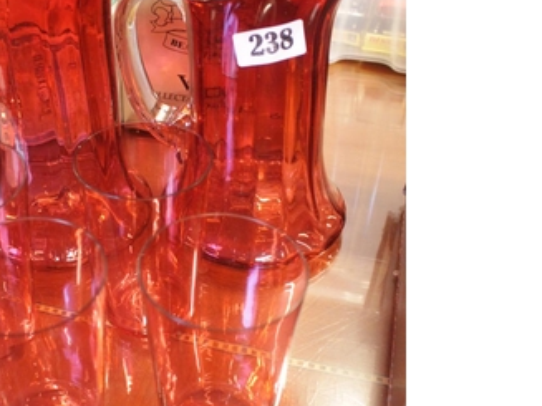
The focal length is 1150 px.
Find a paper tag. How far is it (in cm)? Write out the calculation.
Location: (271, 43)
Endpoints: (236, 52), (304, 37)
Apparent span = √((304 - 236)² + (52 - 37)²) = 70 px
Real span ≈ 4.4 cm
Depth = focal length · real span / apparent span = 1150 · 4.4 / 70 = 72.3 cm
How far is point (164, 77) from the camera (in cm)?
88.1
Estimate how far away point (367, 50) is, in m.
1.03
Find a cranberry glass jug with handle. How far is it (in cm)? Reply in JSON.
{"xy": [262, 73], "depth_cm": 74.0}
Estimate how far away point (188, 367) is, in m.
0.70
